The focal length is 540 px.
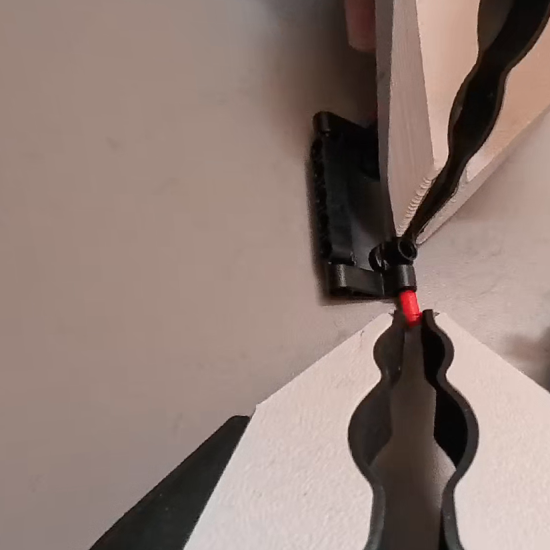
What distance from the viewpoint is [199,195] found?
171 mm

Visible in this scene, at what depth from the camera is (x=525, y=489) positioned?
69 millimetres

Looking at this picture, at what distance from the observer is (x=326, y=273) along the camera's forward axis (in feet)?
0.517

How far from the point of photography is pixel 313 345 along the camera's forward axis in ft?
0.492
